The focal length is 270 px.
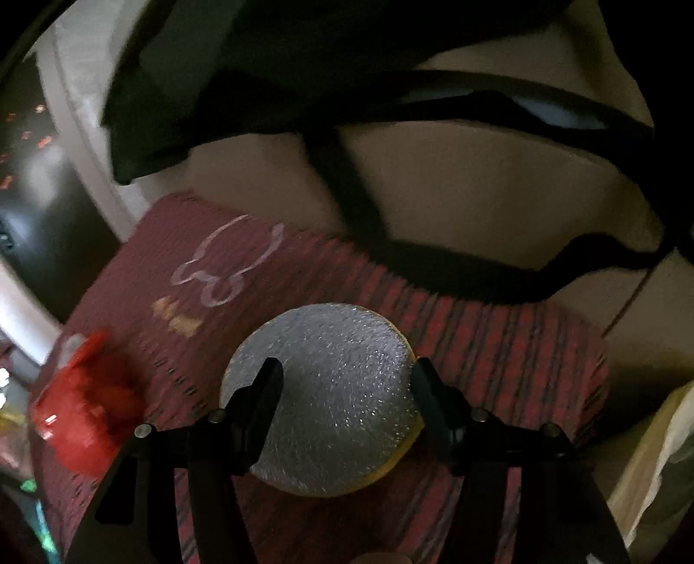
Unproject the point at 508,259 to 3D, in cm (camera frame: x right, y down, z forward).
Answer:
(9.7, -2.0, 13.7)

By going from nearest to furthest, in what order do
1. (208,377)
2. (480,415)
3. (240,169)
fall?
1. (480,415)
2. (208,377)
3. (240,169)

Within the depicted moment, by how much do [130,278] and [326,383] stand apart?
1.071 ft

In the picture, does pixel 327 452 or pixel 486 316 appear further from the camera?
pixel 486 316

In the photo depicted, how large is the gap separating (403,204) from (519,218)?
0.071 meters

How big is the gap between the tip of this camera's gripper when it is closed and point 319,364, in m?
0.015

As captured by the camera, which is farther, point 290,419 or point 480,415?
point 290,419

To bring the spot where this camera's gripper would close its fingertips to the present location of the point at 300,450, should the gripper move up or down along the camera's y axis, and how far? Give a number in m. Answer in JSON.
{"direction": "down", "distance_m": 0.036}

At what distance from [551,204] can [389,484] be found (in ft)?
0.506

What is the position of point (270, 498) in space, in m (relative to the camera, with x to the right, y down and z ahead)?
(-0.038, 0.104, 0.102)

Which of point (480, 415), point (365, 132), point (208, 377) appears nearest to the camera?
point (480, 415)

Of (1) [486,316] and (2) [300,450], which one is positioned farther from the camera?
(1) [486,316]

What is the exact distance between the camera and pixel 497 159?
0.102m

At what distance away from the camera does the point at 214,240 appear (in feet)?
0.870

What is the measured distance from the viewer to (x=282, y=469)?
0.338 ft

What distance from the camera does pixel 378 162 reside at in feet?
0.473

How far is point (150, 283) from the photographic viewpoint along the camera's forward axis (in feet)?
0.824

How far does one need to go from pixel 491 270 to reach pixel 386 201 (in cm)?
7.8

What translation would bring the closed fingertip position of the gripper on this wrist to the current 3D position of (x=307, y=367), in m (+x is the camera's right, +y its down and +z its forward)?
(-0.021, 0.001, 0.003)

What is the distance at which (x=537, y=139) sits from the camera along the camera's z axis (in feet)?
0.267

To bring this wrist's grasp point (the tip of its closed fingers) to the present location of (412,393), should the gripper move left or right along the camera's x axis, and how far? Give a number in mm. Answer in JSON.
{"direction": "right", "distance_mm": 29}

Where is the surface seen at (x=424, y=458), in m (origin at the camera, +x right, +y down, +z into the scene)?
(0.037, 0.076, 0.102)

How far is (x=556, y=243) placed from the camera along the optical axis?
107mm

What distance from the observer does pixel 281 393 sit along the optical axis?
0.413 feet

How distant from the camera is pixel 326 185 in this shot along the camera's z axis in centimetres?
17.1

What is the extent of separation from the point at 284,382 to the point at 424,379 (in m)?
0.070

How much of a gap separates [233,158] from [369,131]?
158 millimetres
